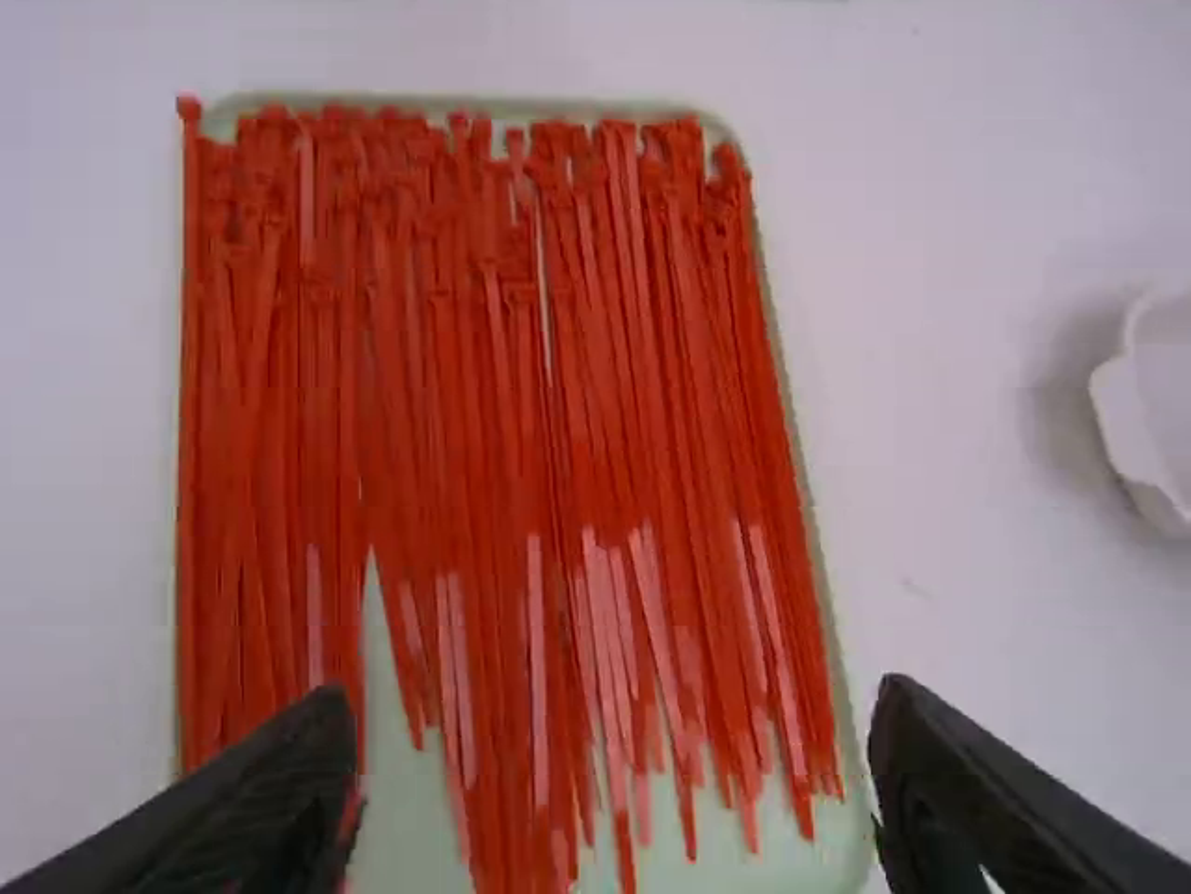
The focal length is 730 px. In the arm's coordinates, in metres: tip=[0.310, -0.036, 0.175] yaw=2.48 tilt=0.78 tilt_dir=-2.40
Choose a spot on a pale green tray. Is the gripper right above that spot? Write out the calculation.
Pale green tray: at (819, 848)
Where the gripper would land: (527, 695)
Error right in the picture ≈ 0.122 m
Error up in the picture ≈ -0.061 m
Picture right, in the arm's axes = (cos(yaw), sin(yaw)) = (cos(2.48), sin(2.48)) = (-0.789, 0.614)
Picture up, in the arm's axes = (-sin(yaw), cos(yaw)) = (-0.614, -0.789)
Move = error right × picture right + error up × picture up = 0.122 × (-0.789, 0.614) + (-0.061) × (-0.614, -0.789) = (-0.059, 0.123) m
Goal = tip + move = (0.310, -0.036) + (-0.059, 0.123) = (0.251, 0.087) m
Distance to move = √((-0.059)² + 0.123²) = 0.136 m
Lined up (within 0.02 m)? 0.136 ≥ 0.02, so no
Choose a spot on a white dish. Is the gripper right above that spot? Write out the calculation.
White dish: at (1145, 429)
Where the gripper would land: (527, 695)
Error right in the picture ≈ 0.280 m
Error up in the picture ≈ 0.117 m
Picture right, in the arm's axes = (cos(yaw), sin(yaw)) = (cos(2.48), sin(2.48)) = (-0.789, 0.614)
Picture up, in the arm's axes = (-sin(yaw), cos(yaw)) = (-0.614, -0.789)
Move = error right × picture right + error up × picture up = 0.280 × (-0.789, 0.614) + 0.117 × (-0.614, -0.789) = (-0.293, 0.080) m
Goal = tip + move = (0.310, -0.036) + (-0.293, 0.080) = (0.017, 0.044) m
Distance to move = √((-0.293)² + 0.080²) = 0.304 m
Lined up (within 0.02 m)? 0.304 ≥ 0.02, so no
